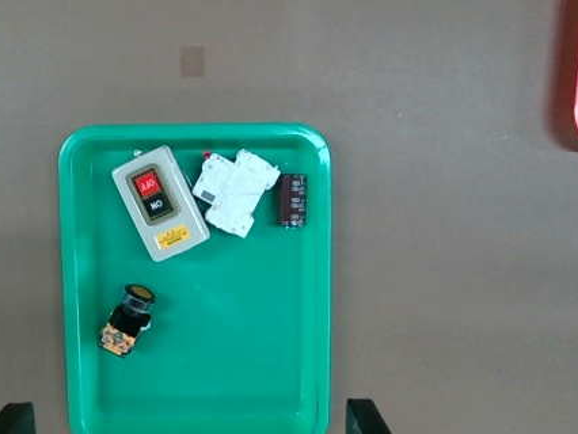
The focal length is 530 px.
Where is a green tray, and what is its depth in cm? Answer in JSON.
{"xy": [194, 418], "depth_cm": 55.5}
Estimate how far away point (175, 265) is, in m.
0.542
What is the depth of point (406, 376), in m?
0.557
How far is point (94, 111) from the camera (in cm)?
53.1
